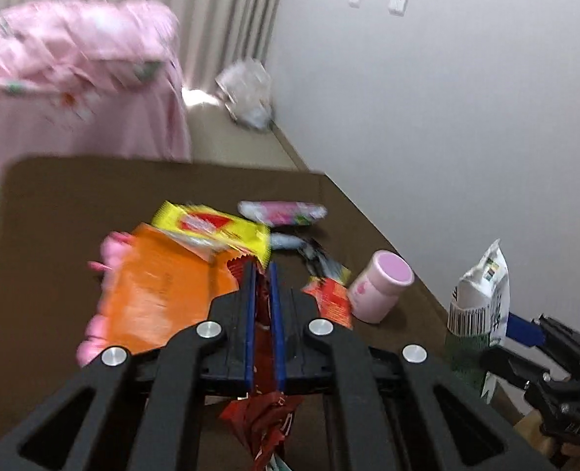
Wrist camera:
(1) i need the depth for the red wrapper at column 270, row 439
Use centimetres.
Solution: about 9.9 cm
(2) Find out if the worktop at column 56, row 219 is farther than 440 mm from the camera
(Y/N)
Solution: N
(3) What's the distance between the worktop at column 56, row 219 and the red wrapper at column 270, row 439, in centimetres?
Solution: about 30.2 cm
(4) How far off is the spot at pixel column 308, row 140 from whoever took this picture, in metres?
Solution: about 1.506 m
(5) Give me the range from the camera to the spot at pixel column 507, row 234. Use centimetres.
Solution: about 60.6 cm
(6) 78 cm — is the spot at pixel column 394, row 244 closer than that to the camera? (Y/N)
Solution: N
